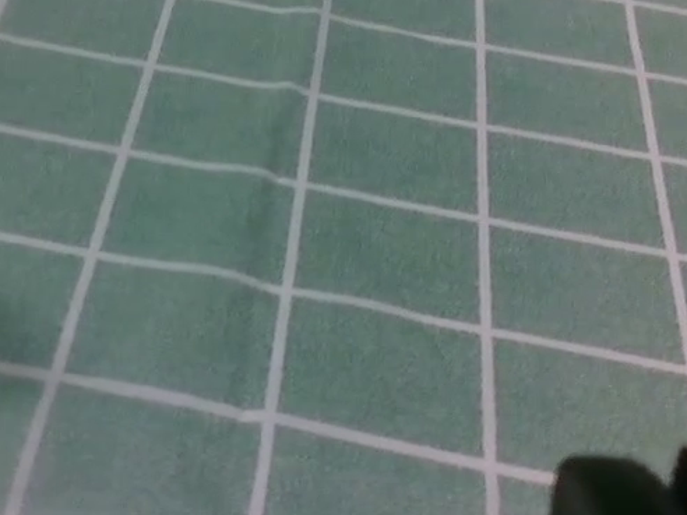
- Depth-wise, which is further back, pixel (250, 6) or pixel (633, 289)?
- I think pixel (250, 6).
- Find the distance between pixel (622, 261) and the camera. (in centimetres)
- 33.7 centimetres from the camera.
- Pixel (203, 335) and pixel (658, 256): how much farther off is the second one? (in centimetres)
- 5.0 centimetres, approximately.
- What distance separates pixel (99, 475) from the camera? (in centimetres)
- I'd say 25.9 centimetres.
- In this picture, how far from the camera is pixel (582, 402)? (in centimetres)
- The camera is 30.0 centimetres from pixel (582, 402).
